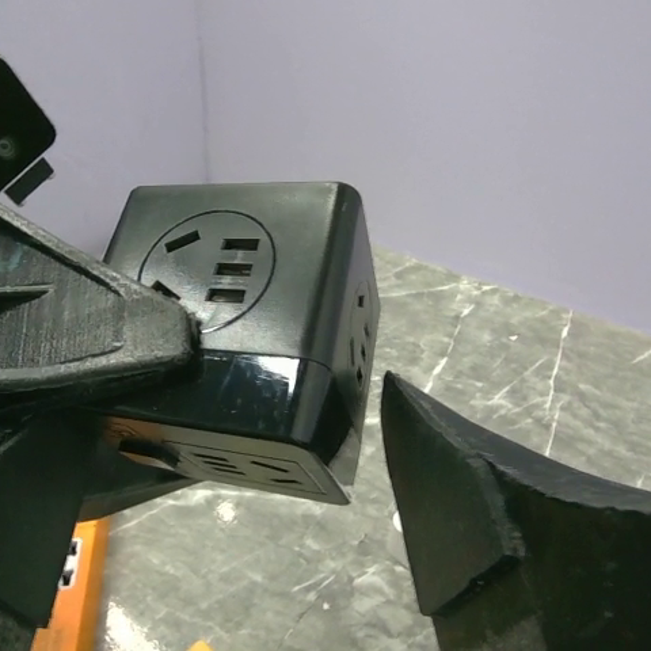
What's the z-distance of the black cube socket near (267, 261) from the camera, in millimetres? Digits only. 110
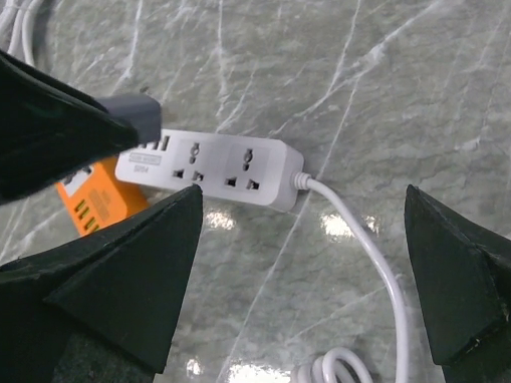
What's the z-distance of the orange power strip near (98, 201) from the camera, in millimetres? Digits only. 331
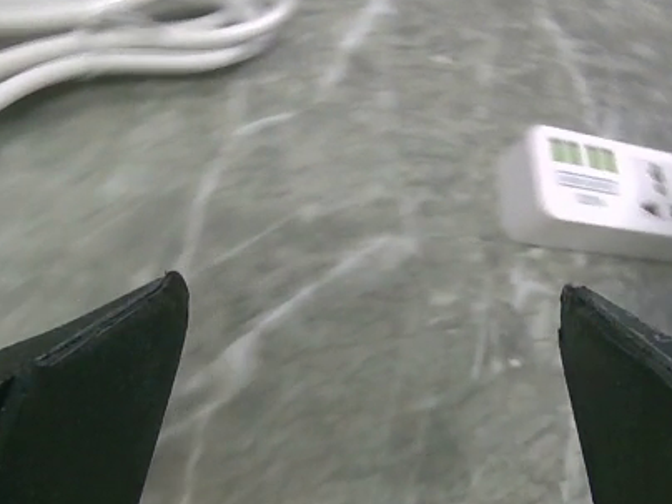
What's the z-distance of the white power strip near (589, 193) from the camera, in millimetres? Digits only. 304
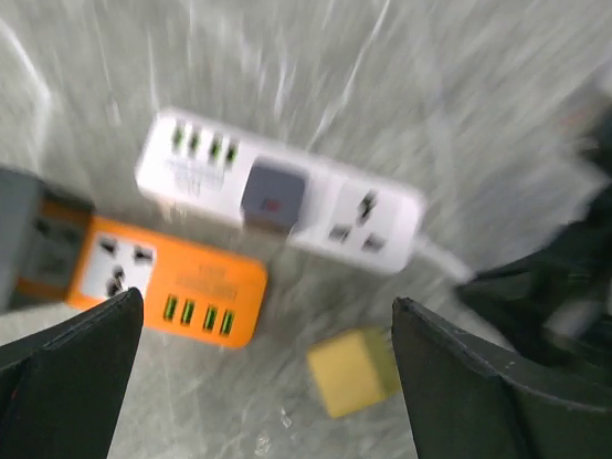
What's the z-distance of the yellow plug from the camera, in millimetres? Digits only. 243
